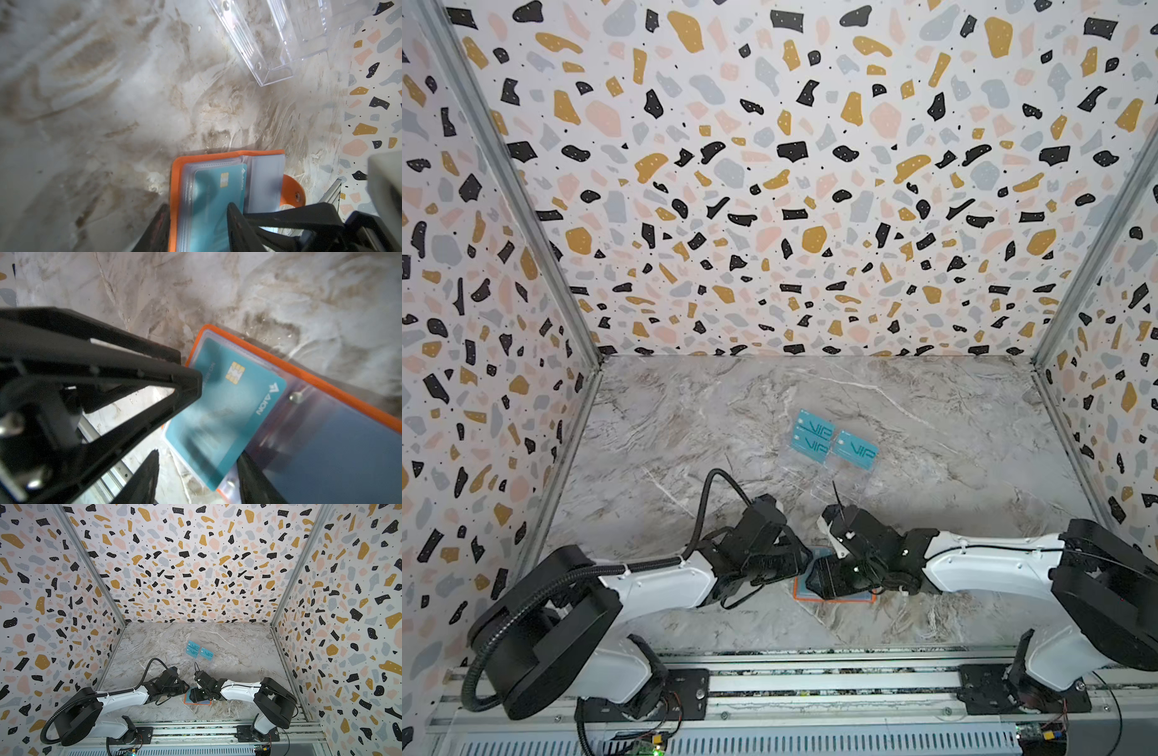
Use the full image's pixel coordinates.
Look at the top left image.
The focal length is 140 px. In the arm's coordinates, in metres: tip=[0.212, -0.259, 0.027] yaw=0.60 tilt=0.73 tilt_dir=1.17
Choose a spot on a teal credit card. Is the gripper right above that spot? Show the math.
Teal credit card: at (215, 196)
Where the gripper would land: (190, 208)
Error right in the picture ≈ 0.021 m
Error up in the picture ≈ 0.003 m
Picture right, in the arm's axes = (cos(yaw), sin(yaw)) = (cos(0.60), sin(0.60)) = (0.825, 0.565)
Picture up, in the arm's axes = (-sin(yaw), cos(yaw)) = (-0.565, 0.825)
Move = error right * picture right + error up * picture up = 0.021 * (0.825, 0.565) + 0.003 * (-0.565, 0.825) = (0.016, 0.014) m
New position = tip + move = (0.212, -0.259) + (0.016, 0.014) = (0.228, -0.245) m
Length of the move = sqrt(0.016^2 + 0.014^2) = 0.021 m
Lined up (within 0.02 m)? 0.021 >= 0.02, so no
